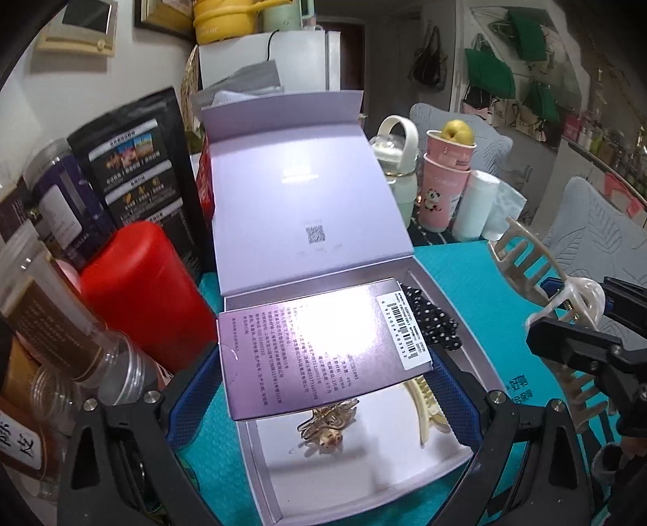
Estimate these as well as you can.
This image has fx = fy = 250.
* **farther one between the point at <230, 328> and the point at <231, 279>:** point at <231, 279>
* **the point at <197, 393> depth value (cm):** 7.8
* **the point at <309, 349> to the point at <266, 262> straight line (cm):** 16.8
* **true distance the point at <230, 328> to the point at <318, 477> (cm):** 17.0
